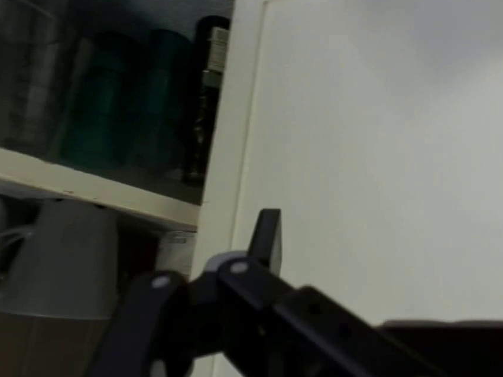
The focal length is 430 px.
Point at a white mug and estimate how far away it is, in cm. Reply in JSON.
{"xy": [59, 282], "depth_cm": 34.0}
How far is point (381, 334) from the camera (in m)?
0.082
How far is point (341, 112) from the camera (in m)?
0.348
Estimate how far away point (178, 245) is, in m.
0.488
